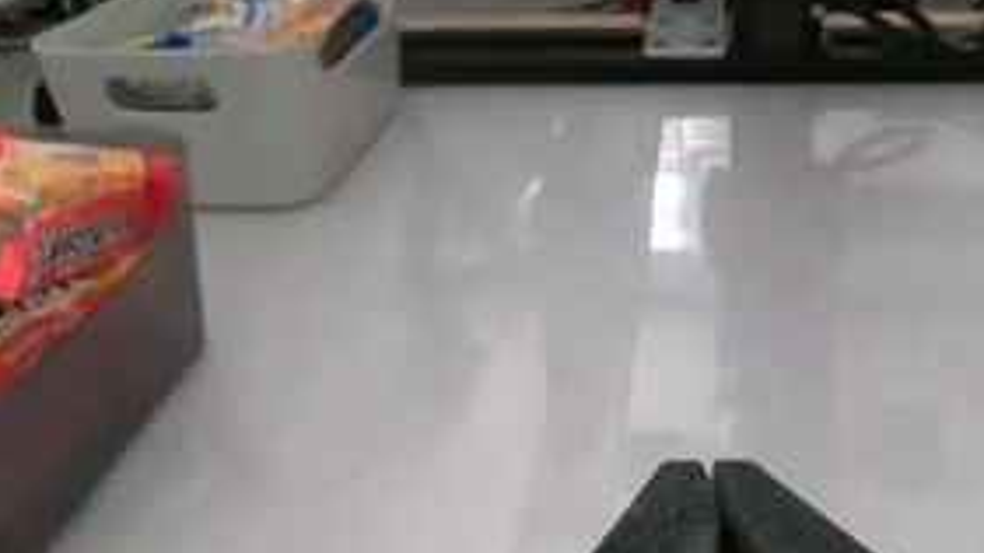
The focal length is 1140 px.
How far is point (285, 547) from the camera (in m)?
0.336
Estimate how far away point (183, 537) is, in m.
0.343
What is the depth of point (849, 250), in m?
0.496
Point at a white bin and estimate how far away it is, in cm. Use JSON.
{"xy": [271, 117], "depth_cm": 53.3}
